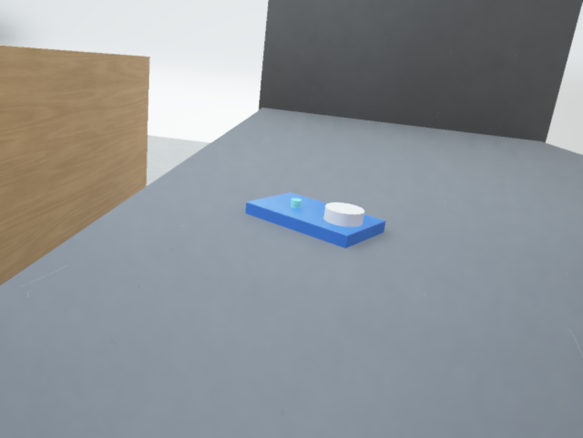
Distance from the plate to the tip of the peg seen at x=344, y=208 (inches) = 0.4
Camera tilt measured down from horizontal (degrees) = 17
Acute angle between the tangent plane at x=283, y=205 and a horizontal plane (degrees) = 0
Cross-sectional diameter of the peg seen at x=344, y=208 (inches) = 1.3
